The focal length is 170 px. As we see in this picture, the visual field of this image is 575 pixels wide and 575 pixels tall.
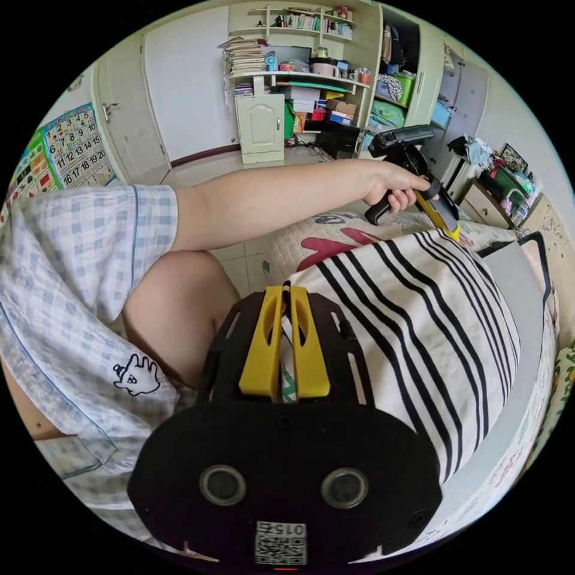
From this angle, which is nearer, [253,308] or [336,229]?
[253,308]

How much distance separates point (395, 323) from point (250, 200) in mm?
191

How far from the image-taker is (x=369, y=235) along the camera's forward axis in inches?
8.33

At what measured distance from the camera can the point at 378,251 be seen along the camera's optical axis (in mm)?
179

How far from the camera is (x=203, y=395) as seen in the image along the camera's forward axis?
0.056 metres

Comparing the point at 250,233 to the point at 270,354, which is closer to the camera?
the point at 270,354

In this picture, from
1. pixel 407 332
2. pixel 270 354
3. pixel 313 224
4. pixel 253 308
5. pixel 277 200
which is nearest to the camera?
pixel 270 354

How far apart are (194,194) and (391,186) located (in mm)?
260

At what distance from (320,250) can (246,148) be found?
169.5 centimetres

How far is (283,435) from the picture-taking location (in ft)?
0.133

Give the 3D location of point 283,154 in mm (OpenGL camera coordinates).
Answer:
(-49, 1346, -1350)

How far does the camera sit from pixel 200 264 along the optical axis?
0.652ft

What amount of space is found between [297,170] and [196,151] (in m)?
2.320

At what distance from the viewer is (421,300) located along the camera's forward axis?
14.2 centimetres

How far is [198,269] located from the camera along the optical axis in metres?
0.196

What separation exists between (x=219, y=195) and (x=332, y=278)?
0.497 feet

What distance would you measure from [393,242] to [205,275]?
245mm

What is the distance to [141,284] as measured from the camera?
0.142 metres

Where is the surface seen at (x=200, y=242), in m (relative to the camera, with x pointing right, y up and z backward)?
(-0.105, 0.059, -0.181)

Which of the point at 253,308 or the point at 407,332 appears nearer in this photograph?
the point at 253,308

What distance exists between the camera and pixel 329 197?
186 mm

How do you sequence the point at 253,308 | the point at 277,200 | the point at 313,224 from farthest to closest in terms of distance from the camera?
the point at 313,224 > the point at 277,200 > the point at 253,308

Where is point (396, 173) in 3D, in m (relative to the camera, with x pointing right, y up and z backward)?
(0.149, 0.163, -0.171)
